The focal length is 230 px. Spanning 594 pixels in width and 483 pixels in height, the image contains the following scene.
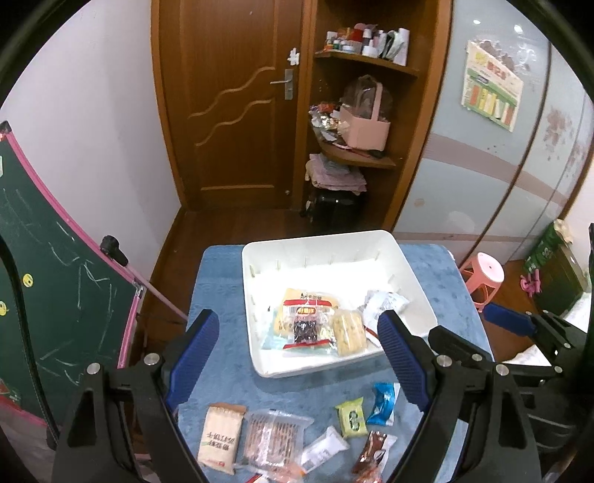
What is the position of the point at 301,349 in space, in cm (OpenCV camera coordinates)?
(1.1, 17.3, 38.1)

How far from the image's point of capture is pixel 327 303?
40.0cm

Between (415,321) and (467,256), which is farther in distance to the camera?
(467,256)

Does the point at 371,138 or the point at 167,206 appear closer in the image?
the point at 371,138

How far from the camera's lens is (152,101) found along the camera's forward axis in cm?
92.0

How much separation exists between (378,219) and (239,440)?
3.395ft

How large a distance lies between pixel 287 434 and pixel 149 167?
139.5cm

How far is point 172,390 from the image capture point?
0.062 m

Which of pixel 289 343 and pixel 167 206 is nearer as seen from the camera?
pixel 289 343

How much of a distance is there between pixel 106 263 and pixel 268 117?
116.9 cm

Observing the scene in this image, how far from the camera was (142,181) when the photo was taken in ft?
3.331

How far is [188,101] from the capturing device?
1.048 m

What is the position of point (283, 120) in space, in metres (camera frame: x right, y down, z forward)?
(-0.072, -0.795, 1.221)

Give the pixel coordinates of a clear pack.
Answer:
[273,437]

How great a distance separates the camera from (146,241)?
111.7 cm

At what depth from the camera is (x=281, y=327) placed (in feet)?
1.266

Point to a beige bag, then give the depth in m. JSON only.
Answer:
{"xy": [220, 437], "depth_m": 0.260}

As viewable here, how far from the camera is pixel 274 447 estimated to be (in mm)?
236

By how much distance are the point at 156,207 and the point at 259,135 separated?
2.567 feet
